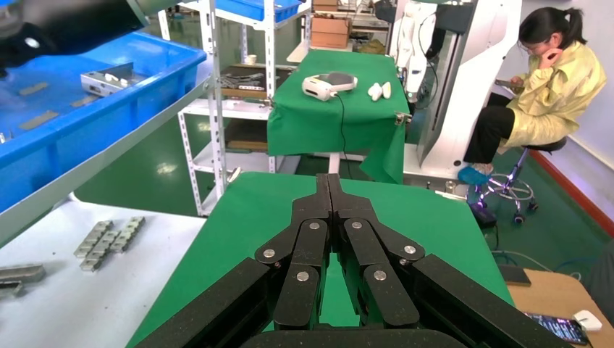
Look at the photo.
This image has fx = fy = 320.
What's the depth to the surface at <206, 275>?
[A] 27.2 cm [B] 49.2 cm
[B] 49.2 cm
